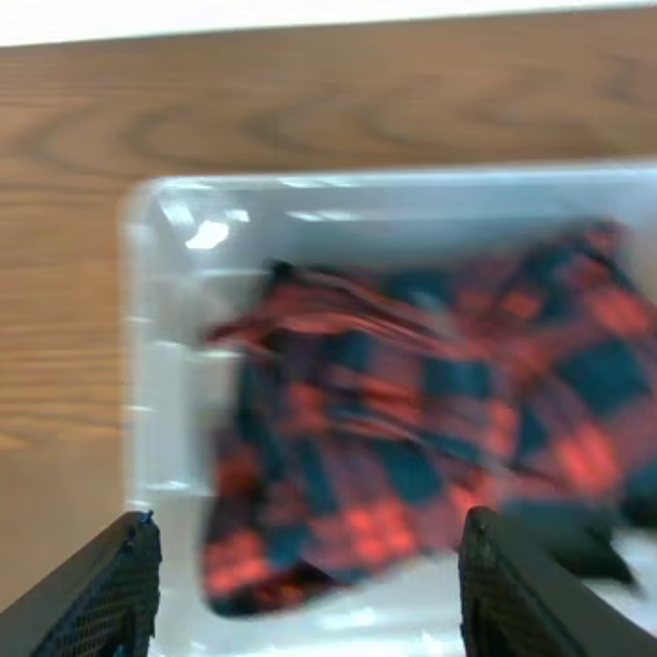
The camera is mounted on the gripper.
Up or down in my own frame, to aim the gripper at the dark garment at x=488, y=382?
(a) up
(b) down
b
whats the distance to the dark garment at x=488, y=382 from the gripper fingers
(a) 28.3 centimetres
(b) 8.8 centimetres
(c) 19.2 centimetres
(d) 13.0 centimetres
a
